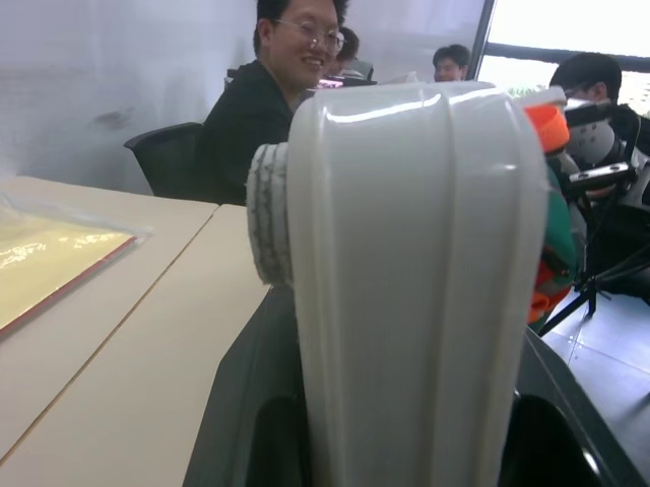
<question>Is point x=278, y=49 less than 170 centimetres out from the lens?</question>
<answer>yes</answer>
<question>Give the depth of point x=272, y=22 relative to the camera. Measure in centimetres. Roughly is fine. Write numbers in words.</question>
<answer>eighty-six centimetres</answer>
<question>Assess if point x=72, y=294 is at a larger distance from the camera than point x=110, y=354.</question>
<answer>yes</answer>
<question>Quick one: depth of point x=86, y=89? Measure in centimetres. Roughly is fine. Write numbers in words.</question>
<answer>eighty-five centimetres</answer>
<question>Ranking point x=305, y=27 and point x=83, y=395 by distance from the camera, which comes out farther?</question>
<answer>point x=305, y=27</answer>
